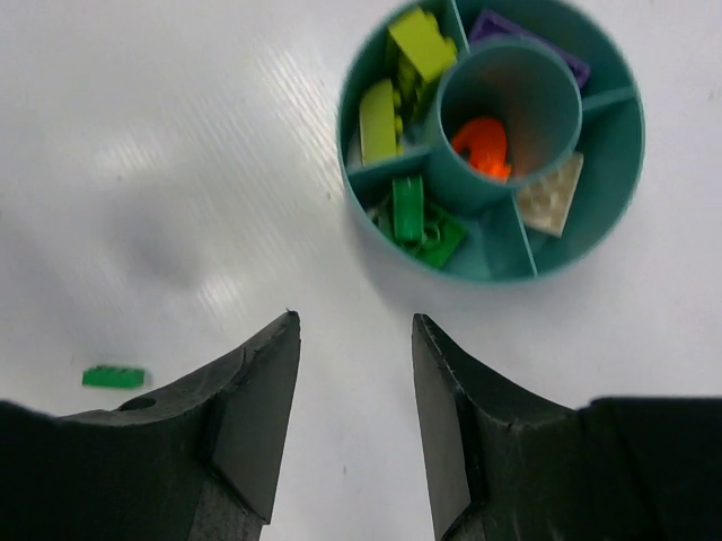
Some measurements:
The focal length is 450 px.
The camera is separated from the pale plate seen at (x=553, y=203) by 25.5 centimeters.
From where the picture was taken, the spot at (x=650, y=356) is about 30.2 centimeters away.
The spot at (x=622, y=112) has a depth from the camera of 22.1 centimeters.
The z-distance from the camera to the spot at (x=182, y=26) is 30.3 centimeters.
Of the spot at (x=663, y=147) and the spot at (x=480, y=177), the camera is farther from the spot at (x=663, y=147).
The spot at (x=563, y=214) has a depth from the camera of 25.5 centimeters.
